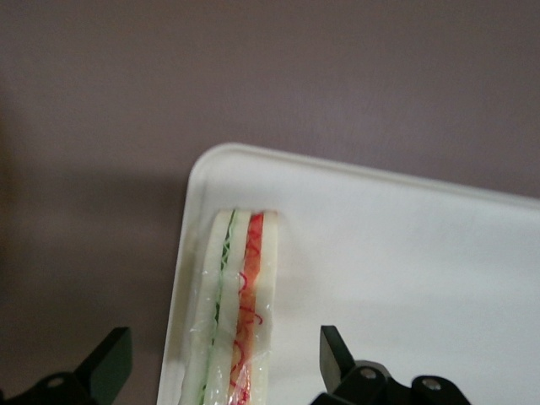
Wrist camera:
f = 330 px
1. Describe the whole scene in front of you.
I see a white tray with a rounded corner and a raised rim resting on a plain brownish surface. Near the tray's left side is a sandwich-like item in clear wrapping, with pale layers and green and red bands between them. My two black gripper fingers are open at the bottom of the view, one on either side of the item.
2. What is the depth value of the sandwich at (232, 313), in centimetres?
21.4 centimeters
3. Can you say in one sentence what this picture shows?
A wrapped sandwich, or something made to look like one, lies on a white tray on a brownish surface, with the two dark gripper fingers at the bottom of the view.
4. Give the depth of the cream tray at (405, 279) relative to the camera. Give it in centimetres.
28.3 centimeters
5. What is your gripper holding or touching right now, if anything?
Nothing that I can see.
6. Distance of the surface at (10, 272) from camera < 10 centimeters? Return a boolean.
false
